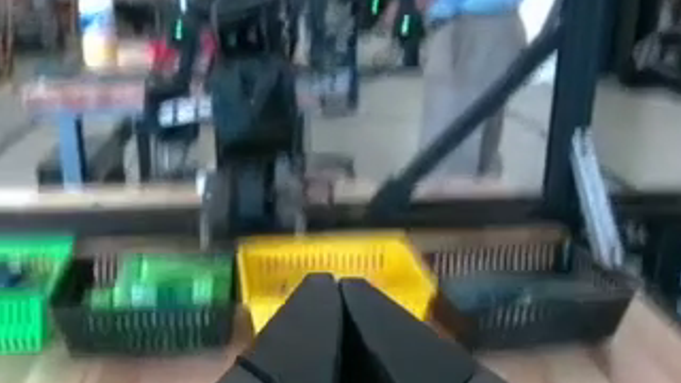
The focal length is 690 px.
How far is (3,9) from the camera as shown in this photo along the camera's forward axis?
441.0 centimetres

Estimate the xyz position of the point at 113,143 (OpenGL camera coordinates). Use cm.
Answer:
(-75.1, 15.9, -221.6)

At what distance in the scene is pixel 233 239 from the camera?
30.50 inches

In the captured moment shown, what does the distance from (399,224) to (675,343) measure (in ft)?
1.03

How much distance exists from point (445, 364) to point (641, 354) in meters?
0.57

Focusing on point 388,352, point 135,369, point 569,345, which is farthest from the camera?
point 569,345

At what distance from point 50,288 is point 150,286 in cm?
8.1

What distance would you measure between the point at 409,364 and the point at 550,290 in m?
0.54

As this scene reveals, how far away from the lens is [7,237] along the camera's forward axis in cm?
74.2

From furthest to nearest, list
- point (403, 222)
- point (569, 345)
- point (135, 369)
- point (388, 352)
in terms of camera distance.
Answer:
point (403, 222), point (569, 345), point (135, 369), point (388, 352)

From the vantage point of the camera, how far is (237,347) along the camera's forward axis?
56.9 cm

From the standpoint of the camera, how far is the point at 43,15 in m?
4.44

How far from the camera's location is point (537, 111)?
0.83 meters

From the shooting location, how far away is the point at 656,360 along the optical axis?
57.1 cm

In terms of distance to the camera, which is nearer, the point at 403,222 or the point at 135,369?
the point at 135,369

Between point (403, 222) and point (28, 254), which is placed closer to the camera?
point (28, 254)

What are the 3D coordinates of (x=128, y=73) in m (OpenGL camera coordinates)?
(-0.617, 0.343, -1.952)

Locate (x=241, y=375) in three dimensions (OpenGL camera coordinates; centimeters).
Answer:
(-1.1, -1.9, -7.1)

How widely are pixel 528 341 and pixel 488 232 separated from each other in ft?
0.81

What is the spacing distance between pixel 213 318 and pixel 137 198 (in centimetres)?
38.7

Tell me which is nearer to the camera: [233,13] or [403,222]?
[233,13]

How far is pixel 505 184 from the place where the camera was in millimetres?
920

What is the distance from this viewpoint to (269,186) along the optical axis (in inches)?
30.87
